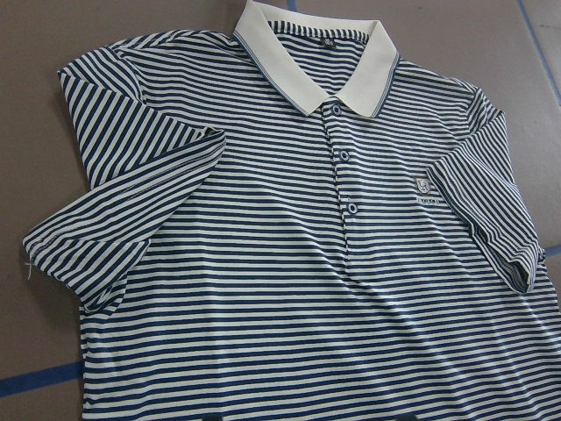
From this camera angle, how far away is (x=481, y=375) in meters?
0.367

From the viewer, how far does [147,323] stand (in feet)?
0.905

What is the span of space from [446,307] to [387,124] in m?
0.189

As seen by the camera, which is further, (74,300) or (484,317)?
(484,317)

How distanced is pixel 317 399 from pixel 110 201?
8.20 inches

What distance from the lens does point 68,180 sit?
0.953 feet

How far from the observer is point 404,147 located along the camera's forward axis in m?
0.422

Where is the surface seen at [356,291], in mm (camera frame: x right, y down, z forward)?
(64, 67, 346)

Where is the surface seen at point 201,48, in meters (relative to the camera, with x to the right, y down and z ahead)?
(-0.070, -0.145, 0.360)

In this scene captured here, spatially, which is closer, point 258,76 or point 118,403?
point 118,403

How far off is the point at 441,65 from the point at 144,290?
1.385 feet

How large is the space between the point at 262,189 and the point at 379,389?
0.612ft

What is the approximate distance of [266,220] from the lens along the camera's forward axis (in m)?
0.332

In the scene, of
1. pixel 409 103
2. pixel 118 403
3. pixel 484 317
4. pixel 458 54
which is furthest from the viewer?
pixel 458 54

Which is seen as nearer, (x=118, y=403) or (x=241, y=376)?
(x=118, y=403)

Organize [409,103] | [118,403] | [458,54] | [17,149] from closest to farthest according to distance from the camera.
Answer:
[118,403] < [17,149] < [409,103] < [458,54]

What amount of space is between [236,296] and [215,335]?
0.032 meters

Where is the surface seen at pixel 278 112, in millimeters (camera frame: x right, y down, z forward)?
(-2, -92, 375)

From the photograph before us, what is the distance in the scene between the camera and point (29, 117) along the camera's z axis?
29.2cm

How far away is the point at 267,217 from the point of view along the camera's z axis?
0.333 meters

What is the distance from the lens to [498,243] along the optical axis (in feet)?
1.388

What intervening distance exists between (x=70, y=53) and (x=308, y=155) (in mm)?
211

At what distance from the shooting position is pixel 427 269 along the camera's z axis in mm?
382
